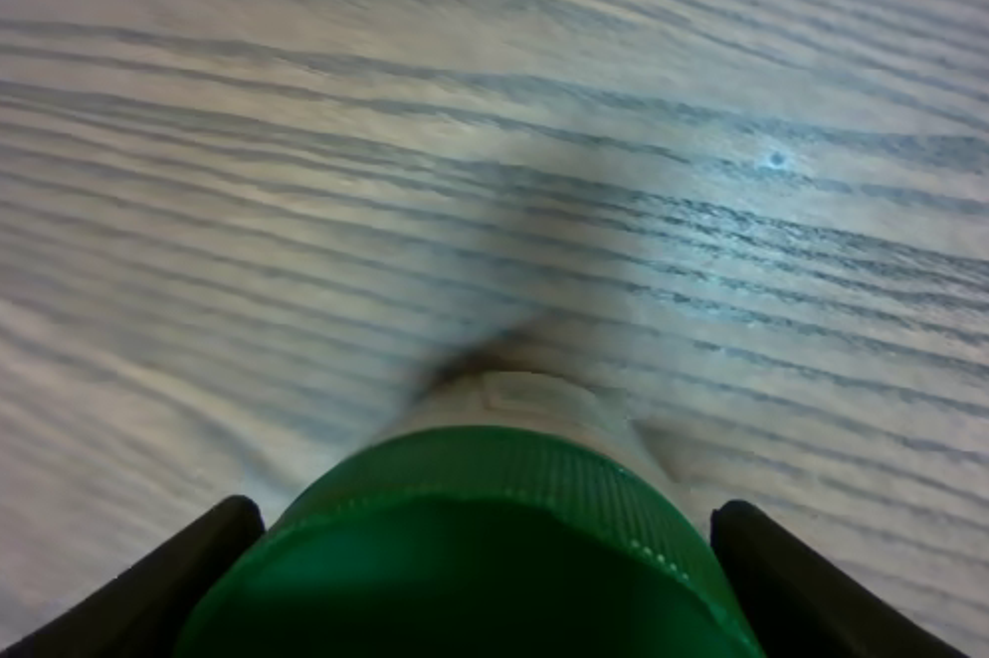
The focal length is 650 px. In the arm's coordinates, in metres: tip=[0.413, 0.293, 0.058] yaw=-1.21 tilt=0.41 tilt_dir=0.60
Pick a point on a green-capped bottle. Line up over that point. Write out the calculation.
Green-capped bottle: at (482, 527)
Spot straight below the gripper: (492, 534)
Offset right in the image ≈ 0.003 m
Offset up in the image ≈ 0.013 m
Image right, in the arm's axes = (cos(yaw), sin(yaw)) = (cos(-1.21), sin(-1.21)) = (0.353, -0.936)
Image up, in the arm's axes = (-sin(yaw), cos(yaw)) = (0.936, 0.353)
Move = offset right × image right + offset up × image up = 0.003 × (0.353, -0.936) + 0.013 × (0.936, 0.353) = (0.013, 0.002) m
Goal = tip + move = (0.413, 0.293) + (0.013, 0.002) = (0.426, 0.295) m
Distance to move = √(0.013² + 0.002²) = 0.013 m
Lined up before moving (within 0.02 m)? 0.013 < 0.02, so yes
